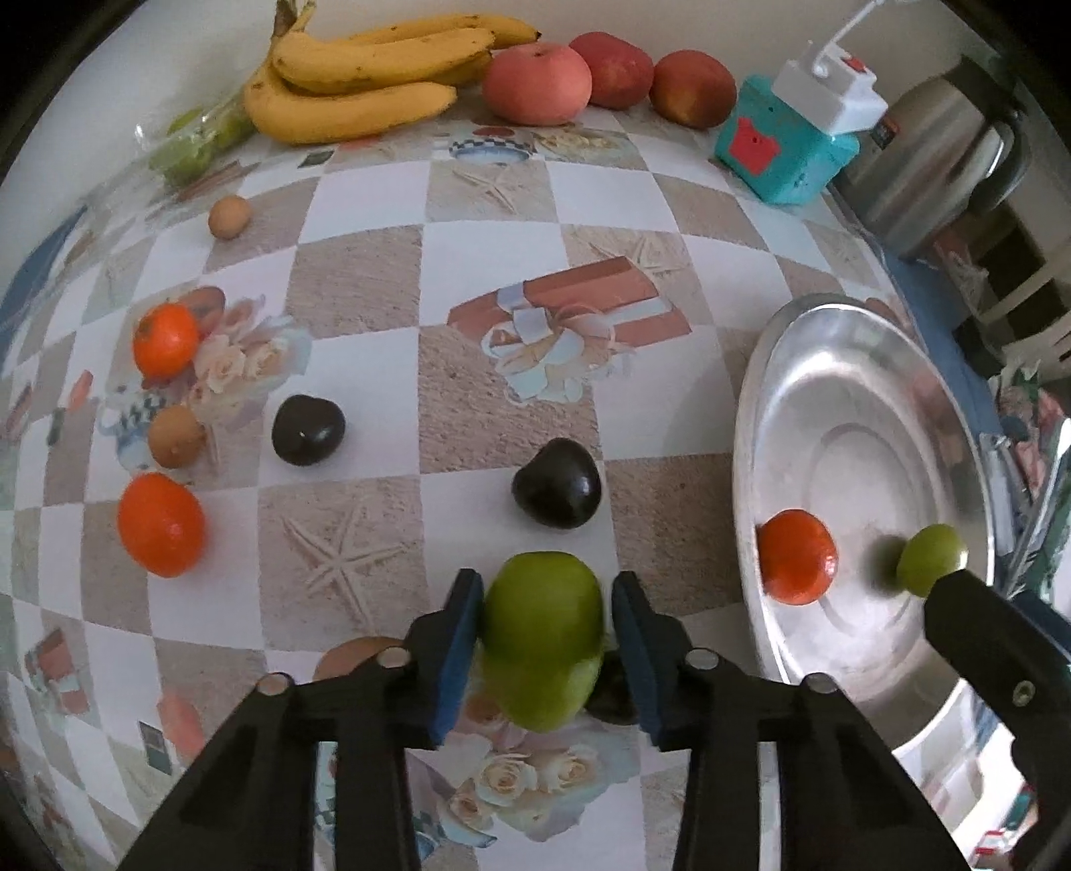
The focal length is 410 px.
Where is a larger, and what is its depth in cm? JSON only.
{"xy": [556, 483], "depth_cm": 12.6}
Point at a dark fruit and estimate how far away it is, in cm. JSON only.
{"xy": [613, 691], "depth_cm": 11.4}
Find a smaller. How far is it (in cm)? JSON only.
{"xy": [308, 429], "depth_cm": 12.2}
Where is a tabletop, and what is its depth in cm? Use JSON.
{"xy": [355, 295], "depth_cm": 15.5}
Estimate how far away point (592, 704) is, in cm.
11.6
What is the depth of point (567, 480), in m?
0.126
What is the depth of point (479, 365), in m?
0.154
